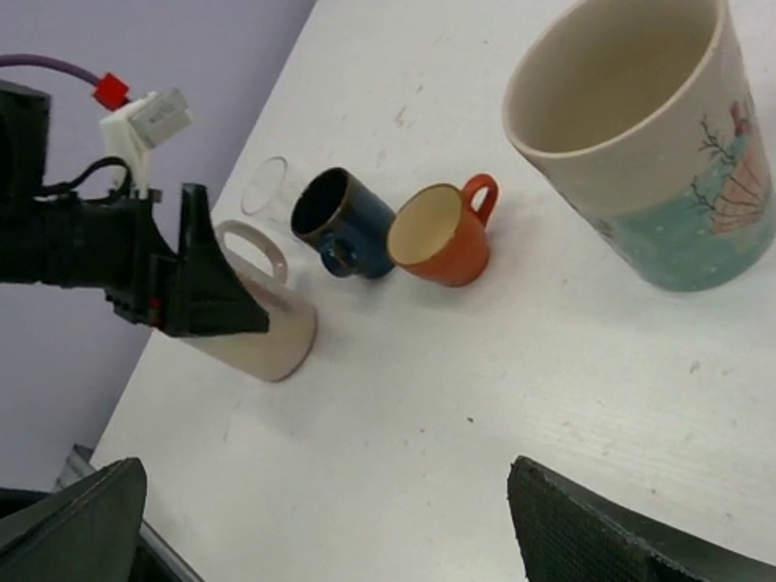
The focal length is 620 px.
> Are both of these false from the camera's view: 'the painted cup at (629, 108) is right of the gripper' and 'the gripper is left of the painted cup'?
no
> If a robot cleared objects in order of distance from the camera, farthest first, would the painted cup be cleared before the small dark blue mug at (339, 215)?
no
> At a constant speed, which of the painted cup or the small dark blue mug at (339, 215) would the camera reach sooner if heading straight for it?
the painted cup
> Nudge the painted cup a little leftward in the picture: are the small dark blue mug at (339, 215) and the painted cup then further apart or closer together?
closer together
